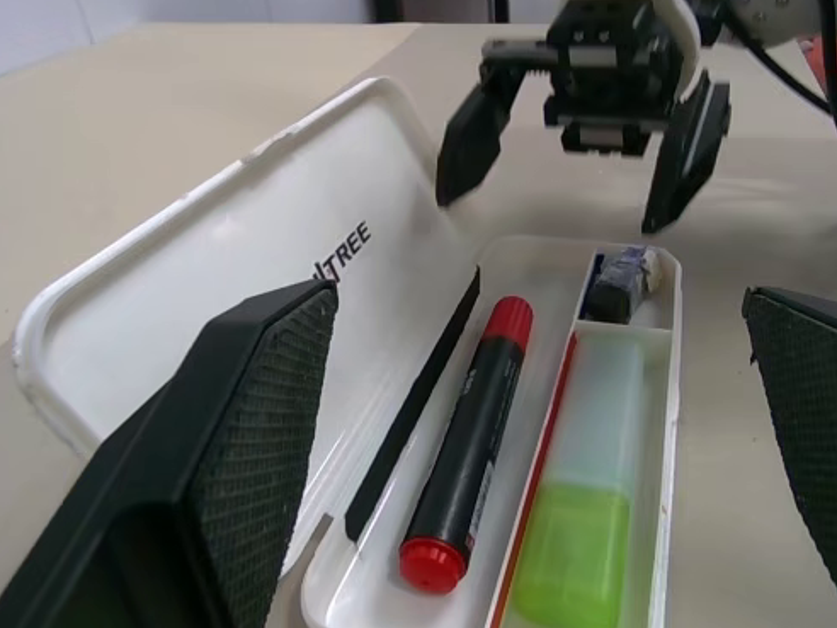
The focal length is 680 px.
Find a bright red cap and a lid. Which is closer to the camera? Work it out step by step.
Bright red cap: at (432, 565), depth ≈ 17.9 cm
Lid: at (330, 199), depth ≈ 22.2 cm
Depths: 17.9 < 22.2
Answer: bright red cap
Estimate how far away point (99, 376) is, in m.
0.142
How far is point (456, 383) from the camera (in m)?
0.253
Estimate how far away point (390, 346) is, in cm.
24.2
